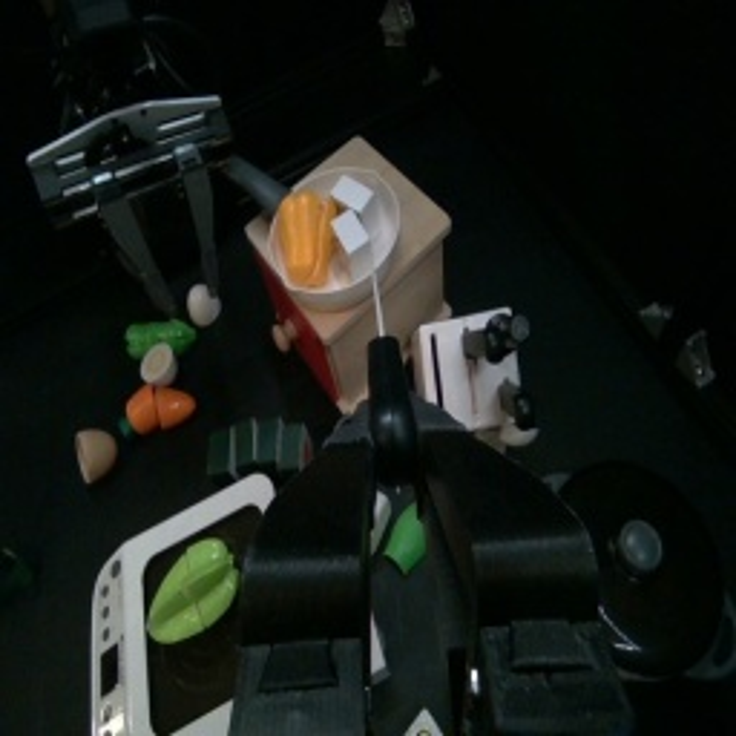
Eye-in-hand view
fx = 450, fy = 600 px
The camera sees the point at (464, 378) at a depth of 31.3 centimeters.
